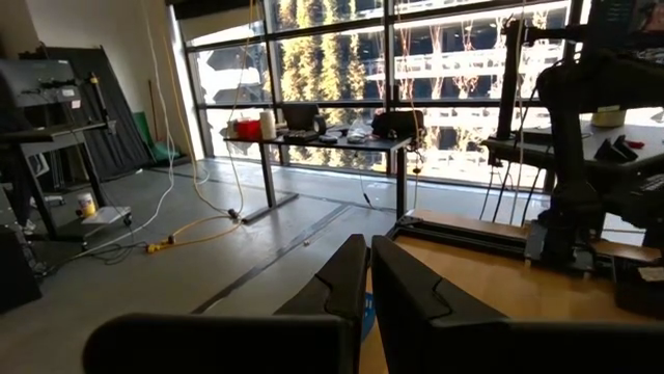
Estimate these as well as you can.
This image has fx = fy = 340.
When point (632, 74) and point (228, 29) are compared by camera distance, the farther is point (228, 29).
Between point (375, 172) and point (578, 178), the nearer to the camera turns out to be point (578, 178).
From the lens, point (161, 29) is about 4.23 meters away.
